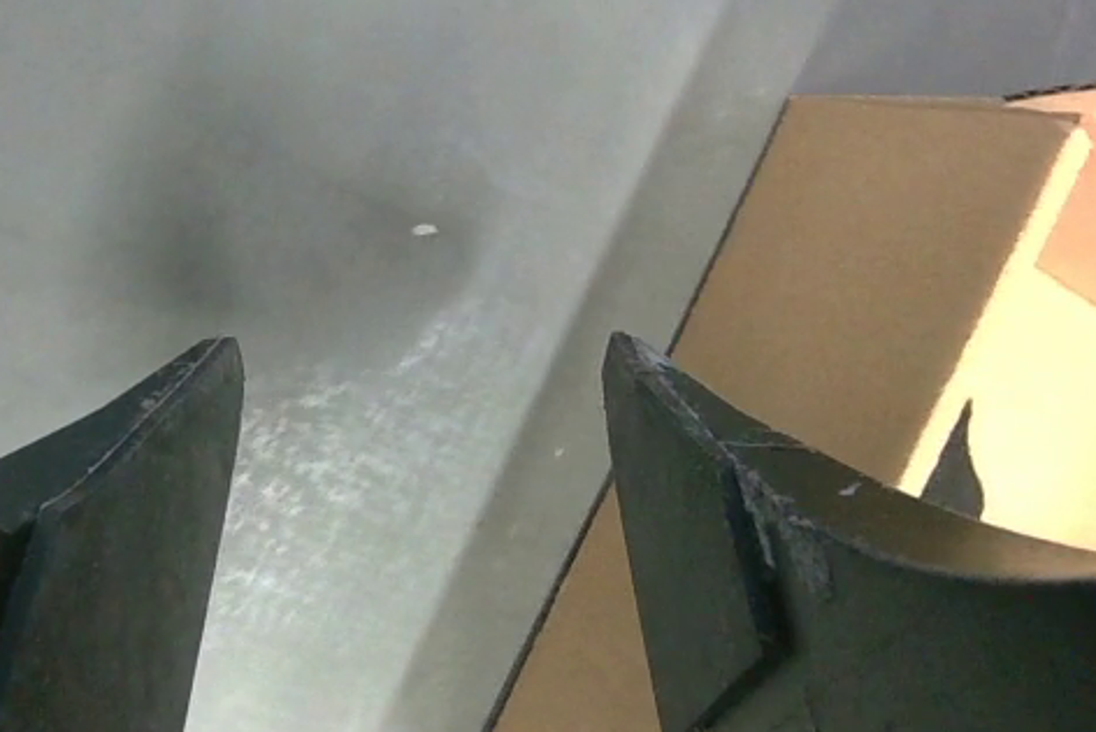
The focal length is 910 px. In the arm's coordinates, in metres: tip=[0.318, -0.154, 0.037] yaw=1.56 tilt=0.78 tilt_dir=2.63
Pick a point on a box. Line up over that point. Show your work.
Box: pixel (920, 305)
Going straight down, the gripper lands at: (368, 323)
Offset right in the image ≈ 0.079 m
Offset up in the image ≈ 0.007 m
Image right, in the arm's axes = (cos(yaw), sin(yaw)) = (cos(1.56), sin(1.56)) = (0.011, 1.000)
Image up, in the arm's axes = (-sin(yaw), cos(yaw)) = (-1.000, 0.011)
Move = offset right × image right + offset up × image up = 0.079 × (0.011, 1.000) + 0.007 × (-1.000, 0.011) = (-0.006, 0.079) m
Goal = tip + move = (0.318, -0.154) + (-0.006, 0.079) = (0.312, -0.075) m
Distance to move = √((-0.006)² + 0.079²) = 0.079 m
Lined up before moving (within 0.02 m)? 0.079 ≥ 0.02, so no
